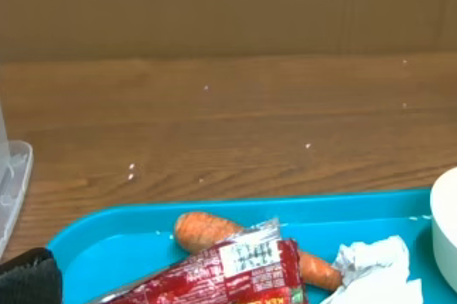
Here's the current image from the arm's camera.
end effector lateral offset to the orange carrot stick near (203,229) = 5.1 cm to the left
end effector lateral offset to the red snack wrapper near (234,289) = 2.7 cm to the left
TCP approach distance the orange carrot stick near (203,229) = 16.7 cm
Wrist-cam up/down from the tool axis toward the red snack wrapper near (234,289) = down
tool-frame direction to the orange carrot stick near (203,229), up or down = down
